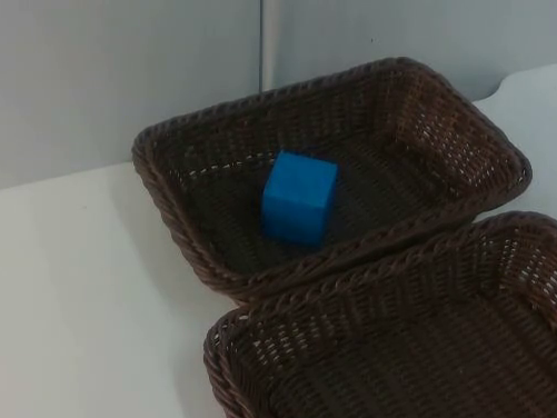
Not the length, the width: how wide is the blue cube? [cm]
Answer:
5.4
